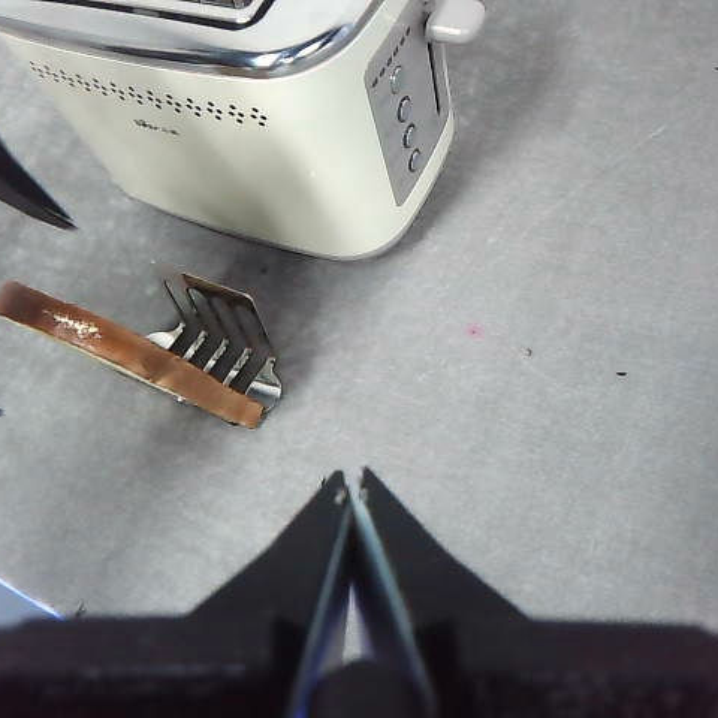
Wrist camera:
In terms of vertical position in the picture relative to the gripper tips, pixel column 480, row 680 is further down.
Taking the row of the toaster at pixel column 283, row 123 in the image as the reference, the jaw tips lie below it.
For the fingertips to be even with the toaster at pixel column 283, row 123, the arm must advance 25.2 cm.
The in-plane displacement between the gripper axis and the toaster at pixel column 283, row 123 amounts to 3.5 cm to the left and 5.9 cm up.
